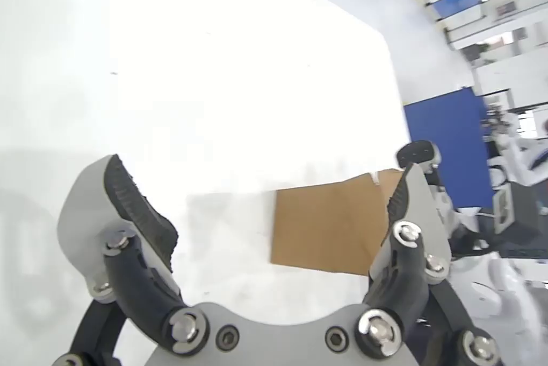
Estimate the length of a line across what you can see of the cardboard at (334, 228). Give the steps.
True span ≈ 8.2 cm
Edge pixels: (330, 271), (339, 182)
Span in pixels = √((339 − 330)² + (271 − 182)²) = 89 px
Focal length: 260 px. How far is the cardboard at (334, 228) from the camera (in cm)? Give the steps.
Distance = focal length × true span / span in pixels = 260 × 8.2 / 89 = 24.0 cm
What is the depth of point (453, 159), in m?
1.329
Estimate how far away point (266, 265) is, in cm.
27.0
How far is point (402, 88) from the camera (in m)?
3.039
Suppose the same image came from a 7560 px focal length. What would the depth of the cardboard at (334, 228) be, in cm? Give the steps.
Distance = focal length × true span / span in pixels = 7560 × 8.2 / 89 = 696.5 cm
